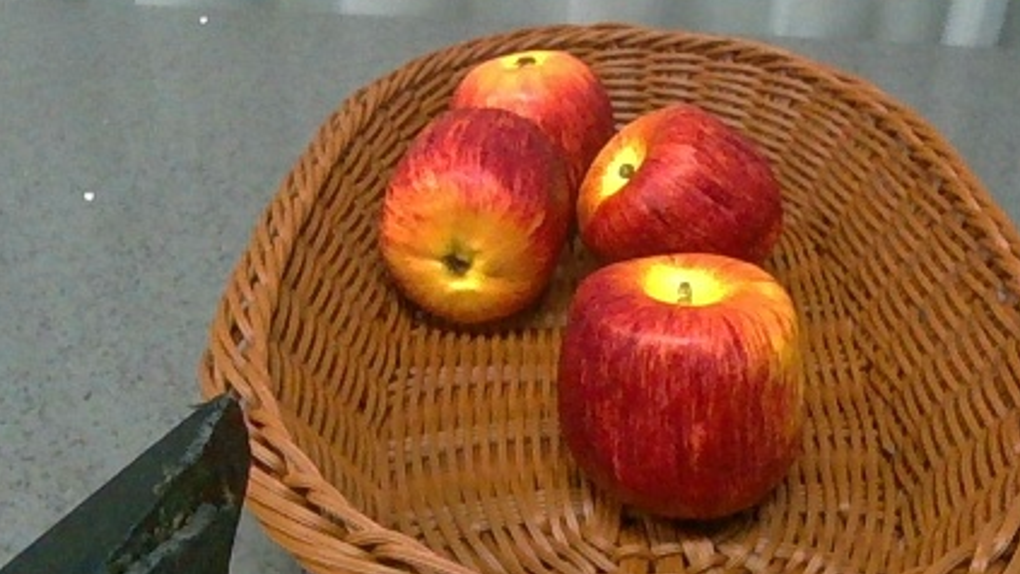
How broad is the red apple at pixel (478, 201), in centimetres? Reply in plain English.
The red apple at pixel (478, 201) is roughly 6.0 centimetres across.
